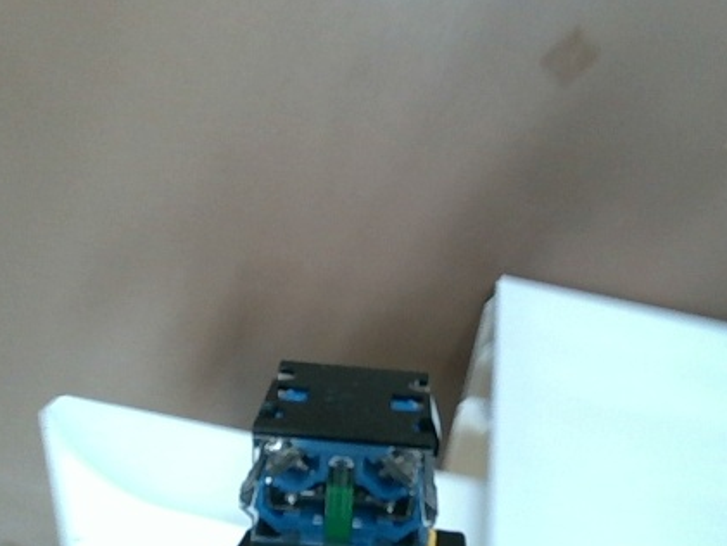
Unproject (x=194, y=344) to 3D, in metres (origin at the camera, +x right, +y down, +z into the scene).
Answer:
(-0.136, 0.059, 0.545)

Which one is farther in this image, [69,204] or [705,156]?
[69,204]

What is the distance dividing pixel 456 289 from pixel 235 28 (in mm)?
229

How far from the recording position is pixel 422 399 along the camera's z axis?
132mm

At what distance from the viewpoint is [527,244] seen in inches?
18.37

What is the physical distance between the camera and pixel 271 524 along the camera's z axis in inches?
4.79

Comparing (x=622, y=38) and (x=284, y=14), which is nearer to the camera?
(x=622, y=38)

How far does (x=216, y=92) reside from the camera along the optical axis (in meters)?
0.464

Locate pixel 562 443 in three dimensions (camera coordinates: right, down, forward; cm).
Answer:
(10.2, 8.7, 33.1)

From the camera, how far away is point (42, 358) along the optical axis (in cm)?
57.6

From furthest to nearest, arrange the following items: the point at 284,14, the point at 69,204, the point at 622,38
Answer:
the point at 69,204 → the point at 284,14 → the point at 622,38

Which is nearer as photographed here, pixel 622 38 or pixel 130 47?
pixel 622 38

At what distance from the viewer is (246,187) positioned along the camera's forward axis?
0.486 metres

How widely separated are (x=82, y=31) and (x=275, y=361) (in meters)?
0.268

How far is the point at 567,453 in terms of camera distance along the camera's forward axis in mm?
325

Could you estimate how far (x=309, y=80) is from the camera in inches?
17.71

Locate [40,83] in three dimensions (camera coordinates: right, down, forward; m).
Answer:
(-0.222, -0.129, 0.482)

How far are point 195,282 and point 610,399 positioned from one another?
31.6cm

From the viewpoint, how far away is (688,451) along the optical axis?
339mm

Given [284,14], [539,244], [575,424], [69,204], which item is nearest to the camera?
[575,424]

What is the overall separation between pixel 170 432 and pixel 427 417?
24.8 centimetres

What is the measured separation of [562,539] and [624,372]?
14.6 centimetres

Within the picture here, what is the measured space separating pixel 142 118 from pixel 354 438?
1.356 feet
